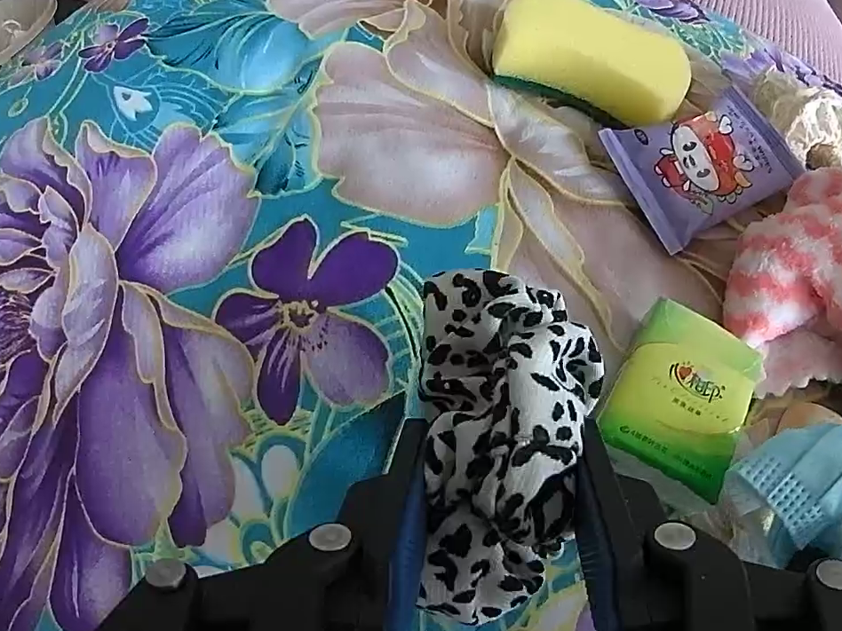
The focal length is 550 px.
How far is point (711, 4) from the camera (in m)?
0.401
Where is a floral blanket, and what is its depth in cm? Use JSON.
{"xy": [80, 255], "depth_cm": 16.2}
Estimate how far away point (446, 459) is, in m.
0.099
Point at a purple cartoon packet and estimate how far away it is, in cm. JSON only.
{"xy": [702, 161], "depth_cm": 22.6}
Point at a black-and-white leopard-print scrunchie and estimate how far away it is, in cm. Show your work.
Position in the image: (506, 450)
Edges: (427, 446), (581, 450)
Size in the image = √((581 - 427)² + (450 - 446)²) = 154 px
True size ≈ 2.9 cm
Distance = focal length × true size / size in the image = 550 × 2.9 / 154 = 10.4 cm
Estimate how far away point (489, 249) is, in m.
0.206
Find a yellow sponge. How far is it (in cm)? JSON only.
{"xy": [591, 55], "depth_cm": 23.4}
